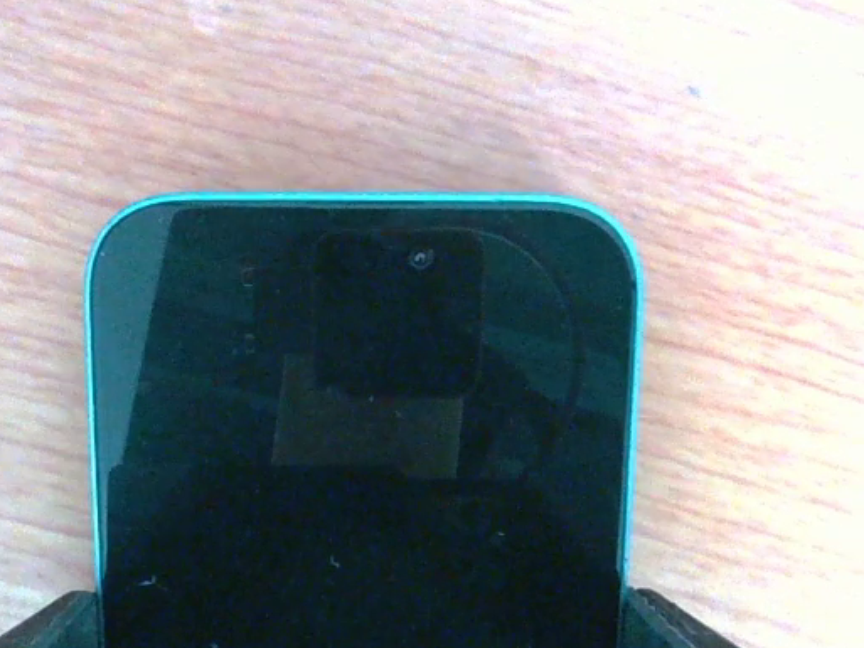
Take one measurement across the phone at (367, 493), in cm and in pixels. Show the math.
Actual size ≈ 7.0 cm
Edge pixels: (95, 493), (630, 493)
Size in pixels = 630 − 95 = 535 px
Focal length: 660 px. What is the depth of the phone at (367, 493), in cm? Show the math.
Depth = focal length × actual size / size in pixels = 660 × 7.0 / 535 = 8.6 cm
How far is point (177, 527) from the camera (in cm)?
8.7
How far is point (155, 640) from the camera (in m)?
0.089
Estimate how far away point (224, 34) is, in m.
0.090
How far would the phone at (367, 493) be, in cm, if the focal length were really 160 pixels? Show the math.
Depth = focal length × actual size / size in pixels = 160 × 7.0 / 535 = 2.1 cm
